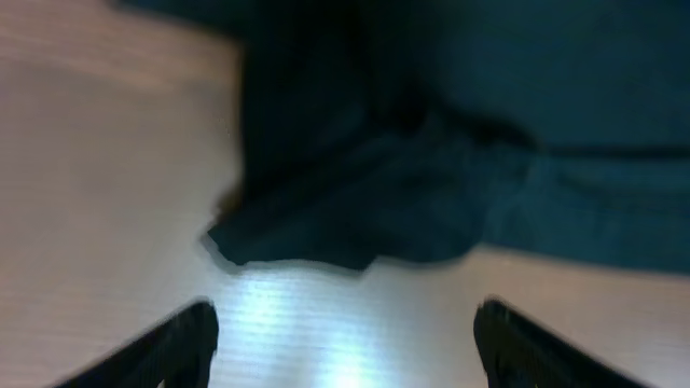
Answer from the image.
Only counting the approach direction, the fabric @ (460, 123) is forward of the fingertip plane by 5 inches.
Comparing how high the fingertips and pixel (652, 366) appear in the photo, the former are higher.
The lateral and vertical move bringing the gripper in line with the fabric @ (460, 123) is 3 inches right and 1 inch up.
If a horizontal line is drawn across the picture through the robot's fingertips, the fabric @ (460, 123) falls above it.
